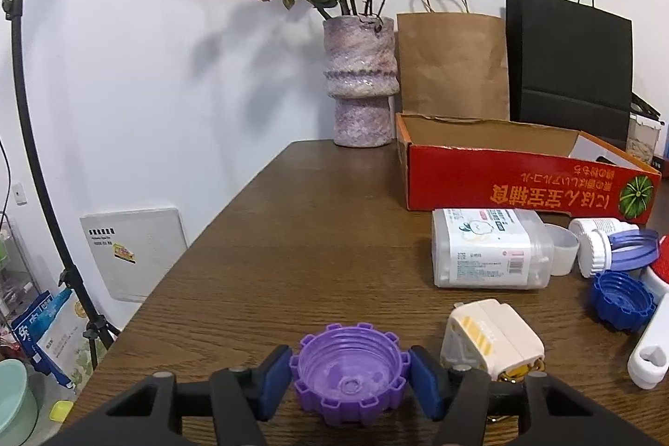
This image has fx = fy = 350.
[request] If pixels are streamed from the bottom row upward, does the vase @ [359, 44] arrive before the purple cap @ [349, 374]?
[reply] no
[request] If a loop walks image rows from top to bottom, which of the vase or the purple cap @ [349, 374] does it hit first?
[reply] the vase
